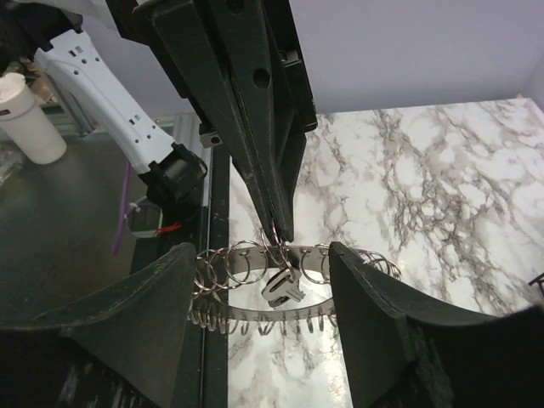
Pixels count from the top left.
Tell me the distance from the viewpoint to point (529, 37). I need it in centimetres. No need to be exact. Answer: It's 70 centimetres away.
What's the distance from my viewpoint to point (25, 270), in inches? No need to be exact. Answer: About 22 inches from the camera.
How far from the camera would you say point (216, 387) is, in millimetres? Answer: Somewhere near 448 millimetres.
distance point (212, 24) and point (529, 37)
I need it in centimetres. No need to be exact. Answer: approx 84 centimetres
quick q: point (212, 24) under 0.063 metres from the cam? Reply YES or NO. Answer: NO
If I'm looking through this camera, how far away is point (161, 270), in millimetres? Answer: The depth is 108 millimetres.
